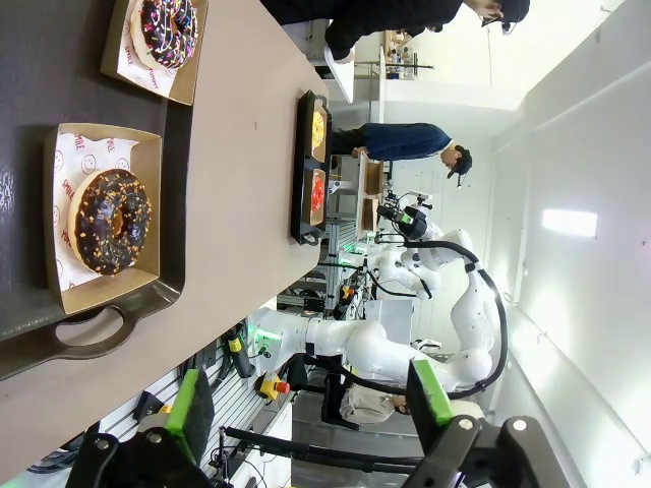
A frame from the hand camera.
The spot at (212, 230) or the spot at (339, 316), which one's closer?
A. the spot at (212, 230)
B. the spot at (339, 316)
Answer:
A
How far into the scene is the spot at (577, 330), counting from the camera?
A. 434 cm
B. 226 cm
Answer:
B
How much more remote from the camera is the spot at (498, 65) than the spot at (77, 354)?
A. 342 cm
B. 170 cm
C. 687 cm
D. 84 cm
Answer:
A
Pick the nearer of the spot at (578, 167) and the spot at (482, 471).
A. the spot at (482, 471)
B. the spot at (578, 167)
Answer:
A
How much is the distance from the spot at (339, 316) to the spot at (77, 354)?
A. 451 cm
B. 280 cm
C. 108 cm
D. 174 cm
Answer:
B
